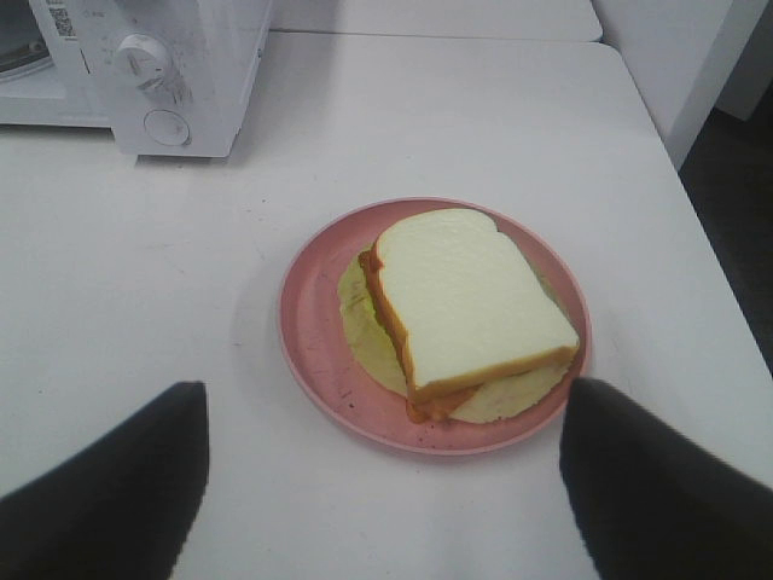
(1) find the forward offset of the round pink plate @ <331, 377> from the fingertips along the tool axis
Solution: About 9.5 in.
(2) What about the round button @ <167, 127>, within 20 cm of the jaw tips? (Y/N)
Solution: N
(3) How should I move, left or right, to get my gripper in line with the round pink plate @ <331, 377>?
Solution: Confirmed: left.
